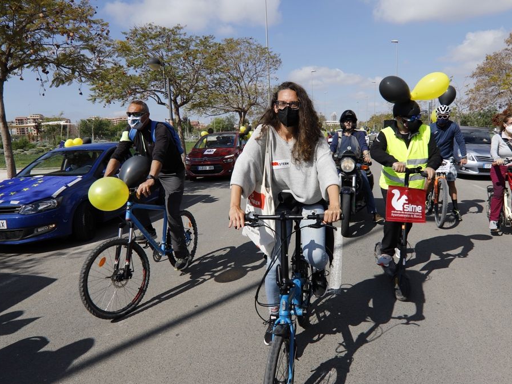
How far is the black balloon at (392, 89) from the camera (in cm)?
402.0
